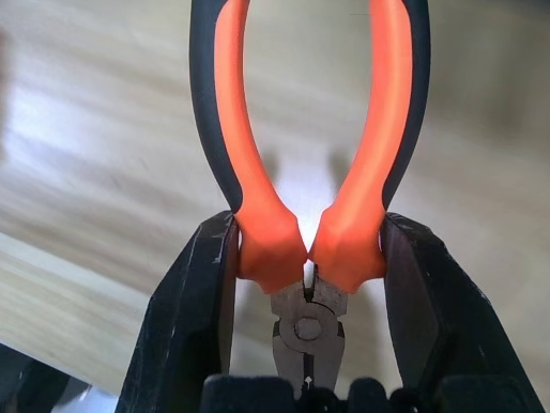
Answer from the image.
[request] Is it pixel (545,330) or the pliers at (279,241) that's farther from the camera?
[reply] Pixel (545,330) lies farther out.
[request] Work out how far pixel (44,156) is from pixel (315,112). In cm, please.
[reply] I get 16.6 centimetres.
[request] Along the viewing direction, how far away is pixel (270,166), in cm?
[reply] Approximately 24.7 centimetres.
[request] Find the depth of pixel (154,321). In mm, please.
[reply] Estimated at 82 millimetres.
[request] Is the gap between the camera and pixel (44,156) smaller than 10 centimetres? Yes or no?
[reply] No.
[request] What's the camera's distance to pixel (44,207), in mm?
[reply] I'd say 251 millimetres.
